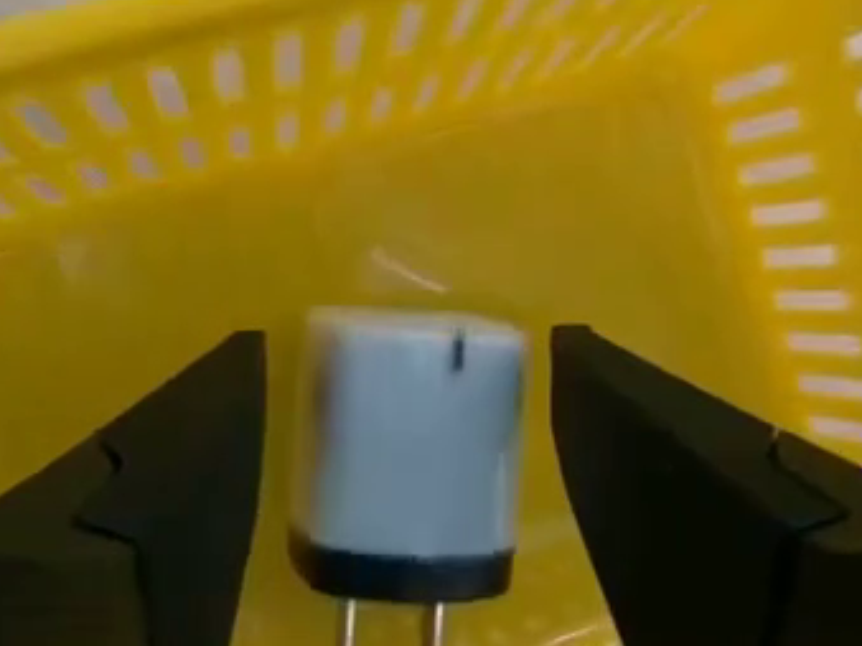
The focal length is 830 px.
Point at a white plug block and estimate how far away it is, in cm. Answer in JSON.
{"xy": [408, 448], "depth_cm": 9.8}
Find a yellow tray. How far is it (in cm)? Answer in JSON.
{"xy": [759, 138], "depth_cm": 13.3}
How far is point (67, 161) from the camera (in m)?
0.11
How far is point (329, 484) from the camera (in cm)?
9.7
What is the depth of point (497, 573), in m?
0.10
